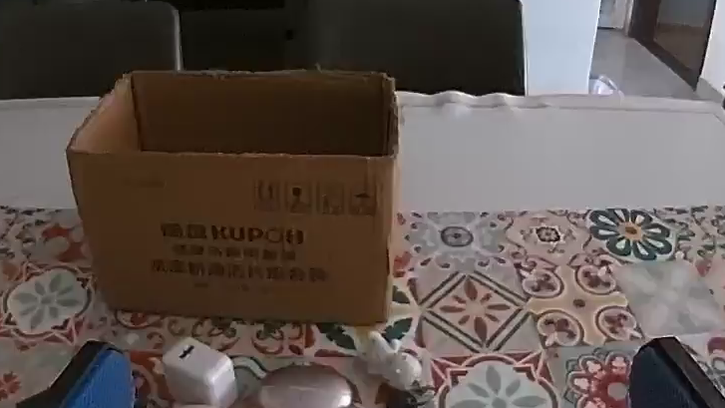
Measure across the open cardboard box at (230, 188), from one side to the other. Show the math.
Physical size ≈ 19.8 cm
Edges: (225, 317), (236, 73)
Size in pixels = √((236 - 225)² + (317 - 73)²) = 244 px
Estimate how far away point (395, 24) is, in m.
1.013
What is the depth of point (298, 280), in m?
0.446
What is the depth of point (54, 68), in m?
0.880
